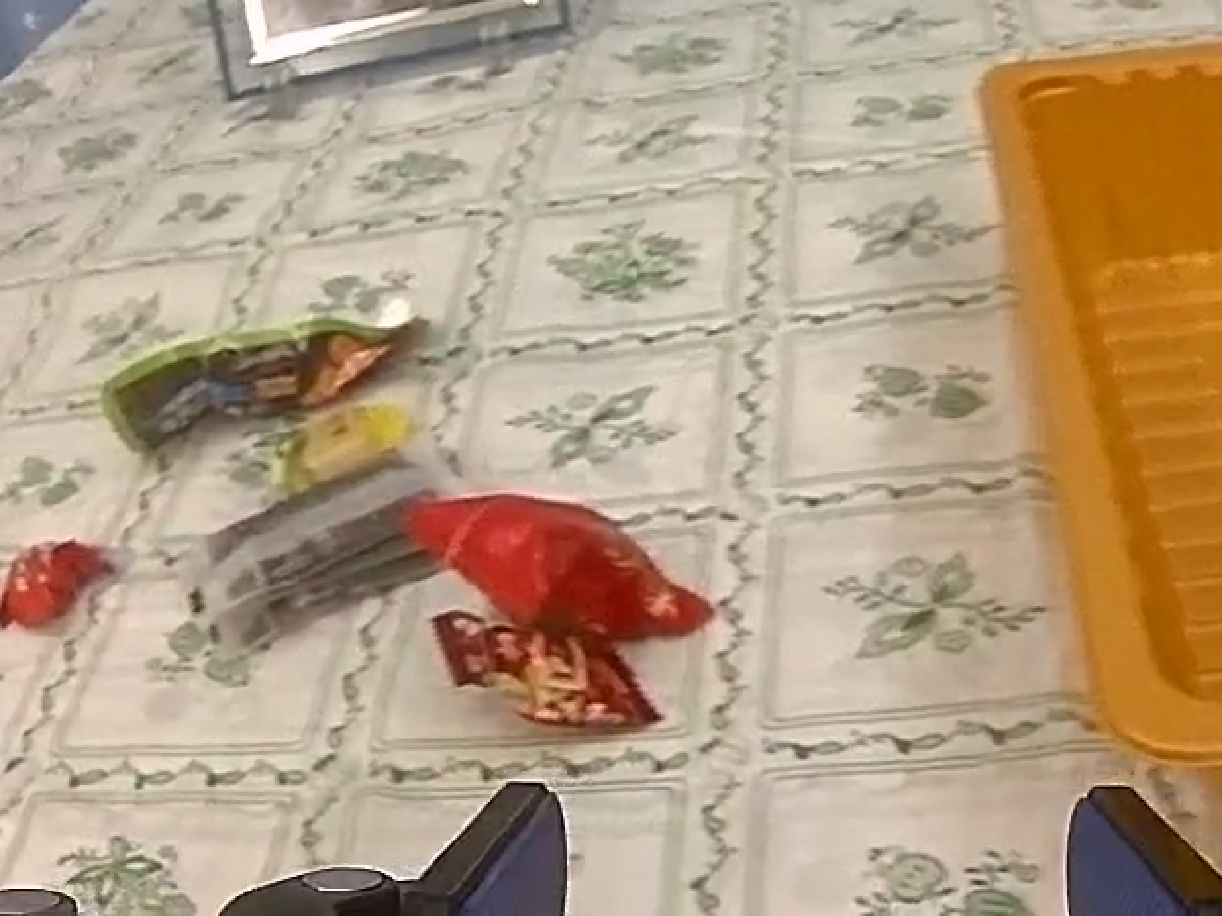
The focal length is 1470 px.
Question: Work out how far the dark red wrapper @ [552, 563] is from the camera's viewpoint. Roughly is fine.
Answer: 34 cm

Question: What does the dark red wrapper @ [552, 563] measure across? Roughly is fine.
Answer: 3 cm

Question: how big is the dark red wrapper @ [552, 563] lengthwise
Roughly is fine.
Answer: 7 cm

